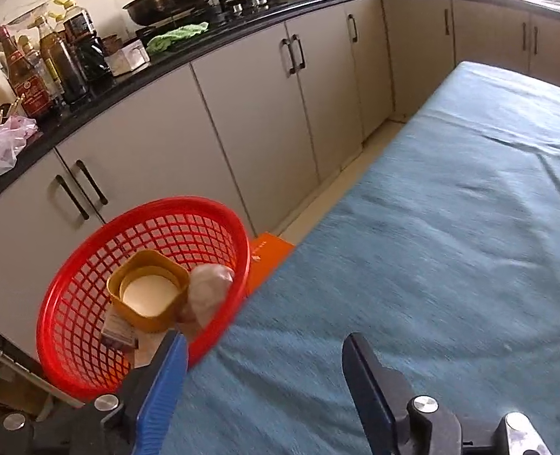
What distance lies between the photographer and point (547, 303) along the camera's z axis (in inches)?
6.23

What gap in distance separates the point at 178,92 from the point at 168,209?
55.1cm

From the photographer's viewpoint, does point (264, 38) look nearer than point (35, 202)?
No

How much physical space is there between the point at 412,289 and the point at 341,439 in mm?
99

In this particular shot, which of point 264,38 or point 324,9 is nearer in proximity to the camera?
point 264,38

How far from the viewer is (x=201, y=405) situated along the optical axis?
16.4cm

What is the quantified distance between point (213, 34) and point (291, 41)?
12.13 inches

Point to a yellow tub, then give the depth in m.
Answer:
[148, 288], 0.288 m

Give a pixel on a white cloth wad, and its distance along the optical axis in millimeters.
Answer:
(211, 286), 258 millimeters

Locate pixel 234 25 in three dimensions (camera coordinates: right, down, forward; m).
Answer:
(-0.122, -0.580, 0.815)

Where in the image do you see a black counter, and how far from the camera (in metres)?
(216, 34), 0.763 metres

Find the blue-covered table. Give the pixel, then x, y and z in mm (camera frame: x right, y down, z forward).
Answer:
(486, 256), at (142, 17, 196)

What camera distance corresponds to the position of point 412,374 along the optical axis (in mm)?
154

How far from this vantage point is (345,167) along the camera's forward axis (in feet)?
4.890

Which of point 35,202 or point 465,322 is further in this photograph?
point 35,202

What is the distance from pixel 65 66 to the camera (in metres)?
0.577

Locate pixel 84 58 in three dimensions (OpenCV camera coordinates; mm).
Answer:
(-493, -448, 667)

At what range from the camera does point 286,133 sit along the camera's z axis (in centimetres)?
110.4

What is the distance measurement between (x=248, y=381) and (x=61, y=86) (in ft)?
2.514

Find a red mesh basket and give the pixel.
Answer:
(75, 288)

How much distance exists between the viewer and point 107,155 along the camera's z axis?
0.663 metres

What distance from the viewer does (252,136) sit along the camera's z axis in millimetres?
994
